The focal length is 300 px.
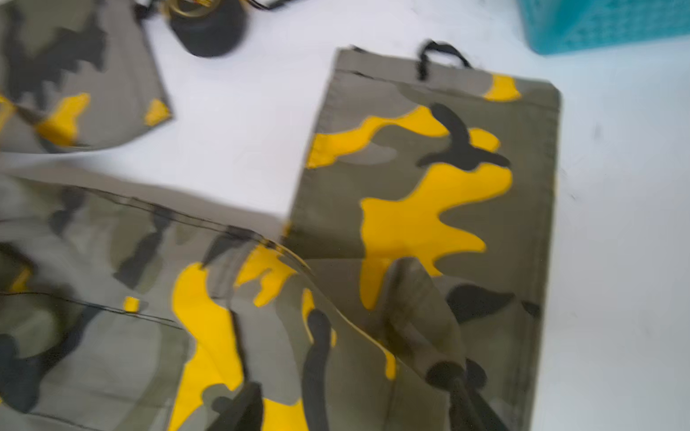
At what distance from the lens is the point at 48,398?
201 millimetres

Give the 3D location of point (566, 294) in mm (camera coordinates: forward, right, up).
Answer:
(198, 152, -51)

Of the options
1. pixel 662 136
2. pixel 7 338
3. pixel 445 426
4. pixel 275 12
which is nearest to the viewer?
pixel 445 426

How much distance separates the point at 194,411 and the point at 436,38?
0.320m

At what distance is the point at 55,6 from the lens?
0.299 meters

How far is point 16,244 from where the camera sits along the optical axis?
0.712 ft

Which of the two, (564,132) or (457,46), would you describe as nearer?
(564,132)

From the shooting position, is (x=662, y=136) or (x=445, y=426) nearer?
(x=445, y=426)

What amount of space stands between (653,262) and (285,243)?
0.258 m

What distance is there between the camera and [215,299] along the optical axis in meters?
0.186

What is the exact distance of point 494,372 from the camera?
190 millimetres

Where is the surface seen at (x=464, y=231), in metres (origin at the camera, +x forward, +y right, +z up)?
(0.214, 0.087, -0.011)

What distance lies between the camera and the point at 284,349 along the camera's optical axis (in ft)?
0.541

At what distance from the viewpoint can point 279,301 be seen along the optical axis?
0.170 m

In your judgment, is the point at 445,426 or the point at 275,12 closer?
the point at 445,426

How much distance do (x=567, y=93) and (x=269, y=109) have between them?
239 mm

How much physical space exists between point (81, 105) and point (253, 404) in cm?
30.8

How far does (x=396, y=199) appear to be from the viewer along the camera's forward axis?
0.225 meters

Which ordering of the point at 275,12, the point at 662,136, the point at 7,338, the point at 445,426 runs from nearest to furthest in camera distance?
the point at 445,426
the point at 7,338
the point at 662,136
the point at 275,12

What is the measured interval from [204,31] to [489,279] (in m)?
0.284

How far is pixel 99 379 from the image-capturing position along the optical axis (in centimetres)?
20.3

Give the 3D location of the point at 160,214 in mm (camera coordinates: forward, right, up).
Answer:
(218, -131, 0)

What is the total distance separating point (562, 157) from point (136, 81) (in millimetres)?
356
